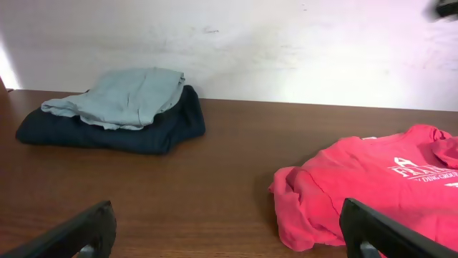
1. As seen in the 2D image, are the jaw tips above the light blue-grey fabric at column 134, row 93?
No.
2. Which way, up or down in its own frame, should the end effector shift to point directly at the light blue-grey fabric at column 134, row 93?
Move the gripper down.
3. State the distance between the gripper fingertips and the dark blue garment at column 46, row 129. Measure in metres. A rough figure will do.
It measures 0.43 metres.
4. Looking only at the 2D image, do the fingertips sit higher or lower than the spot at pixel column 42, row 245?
In the 2D image, the fingertips appear higher than the spot at pixel column 42, row 245.
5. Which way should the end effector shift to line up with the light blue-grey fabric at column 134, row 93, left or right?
For the light blue-grey fabric at column 134, row 93, it's left.
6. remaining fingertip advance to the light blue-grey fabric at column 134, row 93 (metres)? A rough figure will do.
I'd say 0.35 metres.
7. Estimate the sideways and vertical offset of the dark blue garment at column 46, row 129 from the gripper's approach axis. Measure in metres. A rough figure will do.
It's 0.31 metres left and 0.10 metres down in the gripper's frame.
